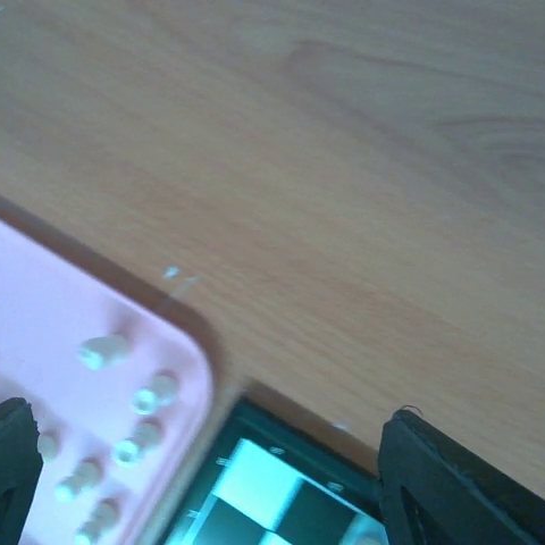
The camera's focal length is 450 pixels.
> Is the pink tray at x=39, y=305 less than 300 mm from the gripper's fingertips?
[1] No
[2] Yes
[2] Yes
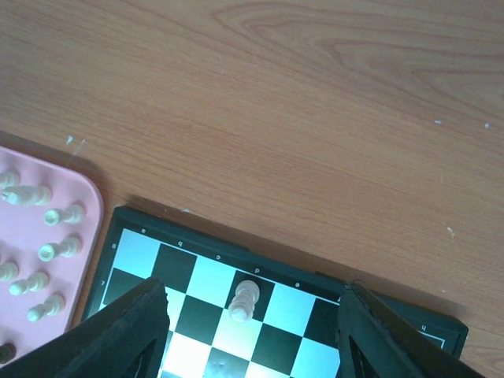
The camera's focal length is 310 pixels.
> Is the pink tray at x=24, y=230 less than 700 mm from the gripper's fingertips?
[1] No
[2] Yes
[2] Yes
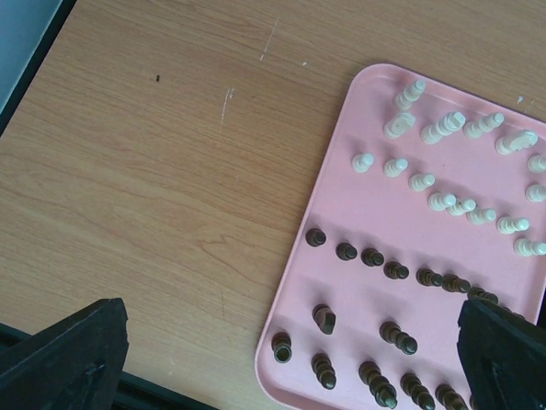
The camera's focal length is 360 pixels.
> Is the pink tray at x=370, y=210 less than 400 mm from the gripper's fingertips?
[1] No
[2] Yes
[2] Yes
